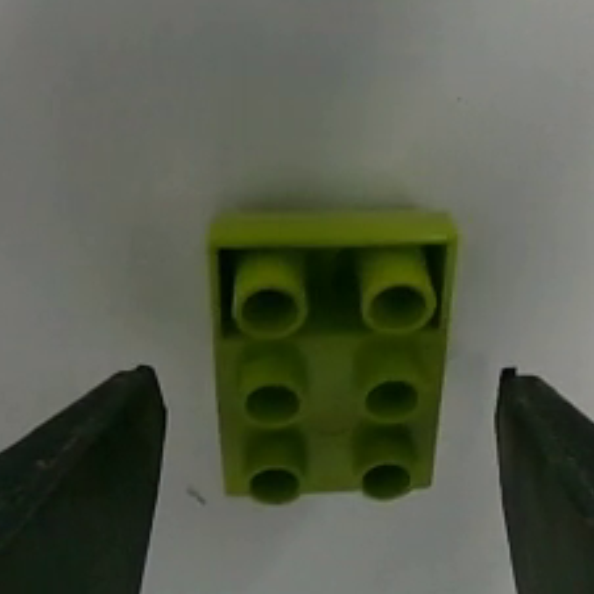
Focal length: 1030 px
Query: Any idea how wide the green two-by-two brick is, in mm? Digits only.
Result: 30
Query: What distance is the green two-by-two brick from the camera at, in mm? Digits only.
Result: 134
